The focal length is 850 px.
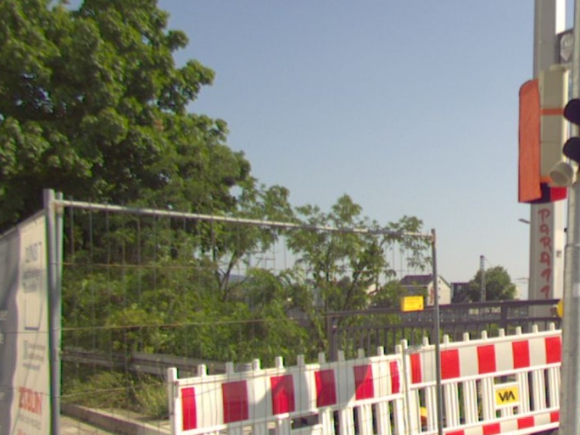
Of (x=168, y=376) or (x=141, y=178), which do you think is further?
(x=141, y=178)

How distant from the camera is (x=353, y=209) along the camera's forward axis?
16938mm

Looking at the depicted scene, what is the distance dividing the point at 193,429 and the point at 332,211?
8821 mm

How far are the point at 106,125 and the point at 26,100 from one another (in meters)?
5.41

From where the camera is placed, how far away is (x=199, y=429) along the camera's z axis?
1070cm

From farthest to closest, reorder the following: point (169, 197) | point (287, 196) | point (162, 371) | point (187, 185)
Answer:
point (187, 185) → point (169, 197) → point (287, 196) → point (162, 371)

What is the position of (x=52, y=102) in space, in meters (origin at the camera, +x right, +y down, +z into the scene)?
(-5.43, -2.59, 21.80)

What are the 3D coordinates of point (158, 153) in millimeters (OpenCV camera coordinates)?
(-3096, -1463, 21950)

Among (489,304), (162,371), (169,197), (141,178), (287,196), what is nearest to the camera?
(162,371)

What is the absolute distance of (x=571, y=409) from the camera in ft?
18.8

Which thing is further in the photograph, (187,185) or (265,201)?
(187,185)

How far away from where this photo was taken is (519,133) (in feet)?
20.9

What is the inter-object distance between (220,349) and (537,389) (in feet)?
21.0

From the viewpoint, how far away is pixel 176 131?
23.5 meters

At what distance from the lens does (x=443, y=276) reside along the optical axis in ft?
22.4

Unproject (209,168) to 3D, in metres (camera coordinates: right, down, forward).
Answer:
(-1.72, -1.05, 20.11)

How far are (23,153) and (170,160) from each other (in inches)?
132

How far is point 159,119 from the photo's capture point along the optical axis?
2329 cm

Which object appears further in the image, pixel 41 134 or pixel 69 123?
pixel 69 123

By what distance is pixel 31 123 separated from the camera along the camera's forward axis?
947 inches

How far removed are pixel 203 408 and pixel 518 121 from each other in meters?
6.50

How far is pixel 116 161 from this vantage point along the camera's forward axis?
24625 millimetres

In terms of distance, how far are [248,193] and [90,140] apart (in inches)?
155
